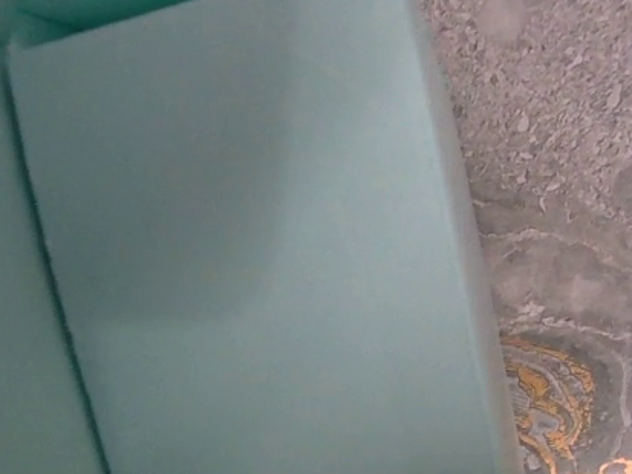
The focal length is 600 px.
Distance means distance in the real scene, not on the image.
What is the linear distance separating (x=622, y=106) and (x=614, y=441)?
0.088 m

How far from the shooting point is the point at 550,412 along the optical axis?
15.6 cm

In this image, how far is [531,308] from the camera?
0.155 m

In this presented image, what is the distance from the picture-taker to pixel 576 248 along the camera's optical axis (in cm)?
15.1

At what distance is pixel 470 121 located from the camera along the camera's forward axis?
0.155 m

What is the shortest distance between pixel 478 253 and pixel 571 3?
66 mm

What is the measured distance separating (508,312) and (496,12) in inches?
3.03

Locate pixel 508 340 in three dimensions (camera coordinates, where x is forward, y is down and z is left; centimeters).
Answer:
(15.7, 2.8, -5.2)

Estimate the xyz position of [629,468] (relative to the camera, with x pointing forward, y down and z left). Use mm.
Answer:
(151, 63, -85)

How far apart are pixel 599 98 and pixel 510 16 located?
3.0 centimetres

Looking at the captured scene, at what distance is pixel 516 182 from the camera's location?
0.504 ft

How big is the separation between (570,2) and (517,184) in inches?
1.81

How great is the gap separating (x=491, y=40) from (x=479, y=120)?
0.065ft

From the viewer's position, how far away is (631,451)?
0.496ft

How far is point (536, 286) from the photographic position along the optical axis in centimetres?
15.4

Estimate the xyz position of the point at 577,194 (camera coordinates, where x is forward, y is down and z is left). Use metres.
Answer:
(0.150, -0.011, -0.067)

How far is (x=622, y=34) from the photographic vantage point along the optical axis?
0.145 m

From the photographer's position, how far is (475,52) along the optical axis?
154 mm
